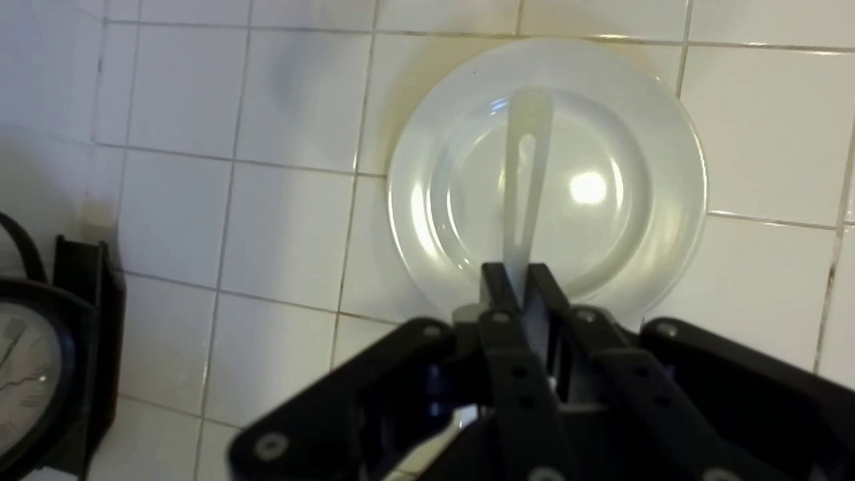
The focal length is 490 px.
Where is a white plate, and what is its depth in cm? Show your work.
Position in the image: (671, 187)
Edge pixels: (387, 169), (706, 192)
Apparent size = √((706 - 387)² + (192 - 169)²) = 320 px
Actual size ≈ 21.6 cm
Distance = focal length × actual size / apparent size = 490 × 21.6 / 320 = 33.1 cm
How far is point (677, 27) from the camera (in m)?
0.33
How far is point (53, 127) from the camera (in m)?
0.43
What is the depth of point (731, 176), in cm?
32.4
